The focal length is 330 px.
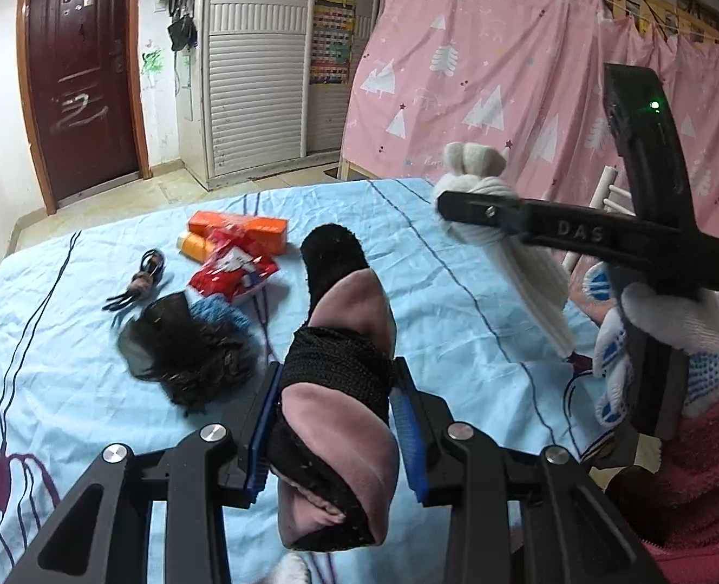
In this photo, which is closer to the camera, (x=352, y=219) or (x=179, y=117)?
(x=352, y=219)

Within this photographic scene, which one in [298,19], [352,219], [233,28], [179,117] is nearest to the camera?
[352,219]

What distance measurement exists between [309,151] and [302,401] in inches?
100.13

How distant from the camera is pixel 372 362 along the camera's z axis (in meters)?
0.106

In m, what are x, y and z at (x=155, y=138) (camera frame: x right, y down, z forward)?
(-1.509, -1.160, 1.957)

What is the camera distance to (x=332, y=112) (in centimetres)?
226.7

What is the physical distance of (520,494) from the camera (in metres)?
0.064

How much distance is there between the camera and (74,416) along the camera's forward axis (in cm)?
13.4

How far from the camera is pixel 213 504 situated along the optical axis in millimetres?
53

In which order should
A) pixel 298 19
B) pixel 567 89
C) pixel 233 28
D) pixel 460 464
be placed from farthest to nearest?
pixel 298 19, pixel 233 28, pixel 567 89, pixel 460 464

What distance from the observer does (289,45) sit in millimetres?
1668

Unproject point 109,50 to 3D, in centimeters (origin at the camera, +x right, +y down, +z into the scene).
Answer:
(-168.8, -168.7, 132.5)

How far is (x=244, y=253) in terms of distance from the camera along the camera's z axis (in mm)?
233

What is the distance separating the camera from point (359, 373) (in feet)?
0.331

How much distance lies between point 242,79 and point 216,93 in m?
0.183

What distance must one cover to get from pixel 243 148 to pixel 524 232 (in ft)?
7.169

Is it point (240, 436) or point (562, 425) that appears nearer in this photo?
point (240, 436)

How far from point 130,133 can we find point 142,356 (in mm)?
2603

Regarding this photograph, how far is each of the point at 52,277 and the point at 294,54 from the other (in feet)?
7.088

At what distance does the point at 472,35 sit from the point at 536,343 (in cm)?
155.9

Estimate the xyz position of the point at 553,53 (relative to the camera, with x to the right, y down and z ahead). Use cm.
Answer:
(82.0, -96.3, 92.6)

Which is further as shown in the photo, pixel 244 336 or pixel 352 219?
pixel 352 219

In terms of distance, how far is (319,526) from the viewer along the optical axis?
0.232ft
